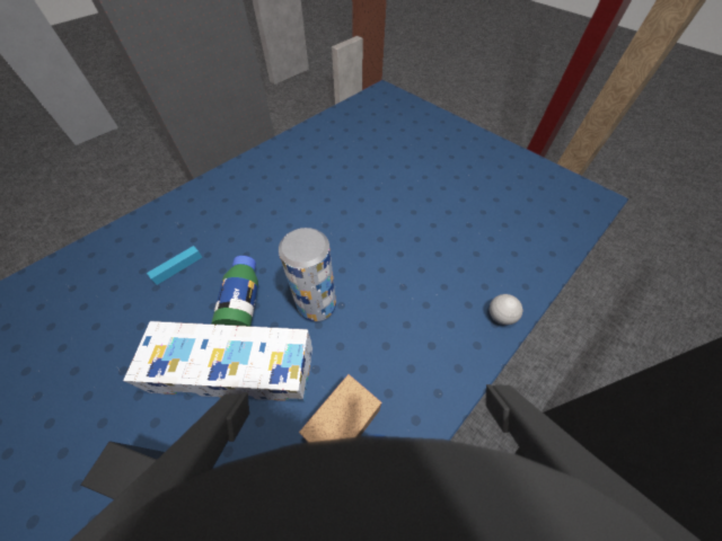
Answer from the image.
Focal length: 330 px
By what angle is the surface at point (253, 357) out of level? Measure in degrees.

0°.

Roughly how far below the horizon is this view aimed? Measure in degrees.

56°.

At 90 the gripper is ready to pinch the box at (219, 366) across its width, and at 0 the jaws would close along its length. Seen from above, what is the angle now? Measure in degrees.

5°.

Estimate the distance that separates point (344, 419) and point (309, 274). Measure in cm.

15.1 cm.

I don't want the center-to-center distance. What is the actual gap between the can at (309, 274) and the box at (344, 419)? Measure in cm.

9.0 cm.

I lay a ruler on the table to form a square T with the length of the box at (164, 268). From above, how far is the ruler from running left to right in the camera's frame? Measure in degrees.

46°.

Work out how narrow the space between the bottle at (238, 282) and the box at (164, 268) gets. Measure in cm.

6.5 cm.

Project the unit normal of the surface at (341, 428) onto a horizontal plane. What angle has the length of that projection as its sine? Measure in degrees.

0°.

